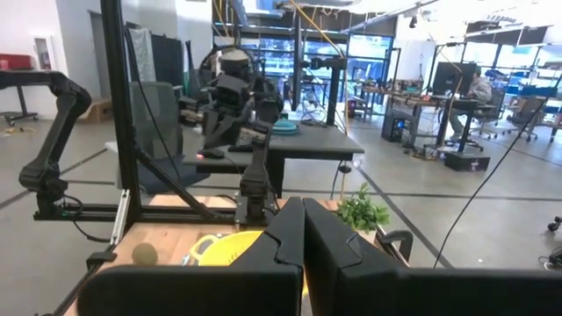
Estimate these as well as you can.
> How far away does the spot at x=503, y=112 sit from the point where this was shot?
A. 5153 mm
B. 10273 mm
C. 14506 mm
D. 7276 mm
A
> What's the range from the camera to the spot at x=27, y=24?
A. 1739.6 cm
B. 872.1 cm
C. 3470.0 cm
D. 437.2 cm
D
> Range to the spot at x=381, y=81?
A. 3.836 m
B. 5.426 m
B
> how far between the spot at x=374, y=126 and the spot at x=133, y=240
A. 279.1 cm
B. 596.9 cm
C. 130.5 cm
B
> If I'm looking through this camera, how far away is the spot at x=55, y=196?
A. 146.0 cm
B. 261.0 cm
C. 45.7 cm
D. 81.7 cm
D
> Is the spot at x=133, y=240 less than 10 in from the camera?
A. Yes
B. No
B
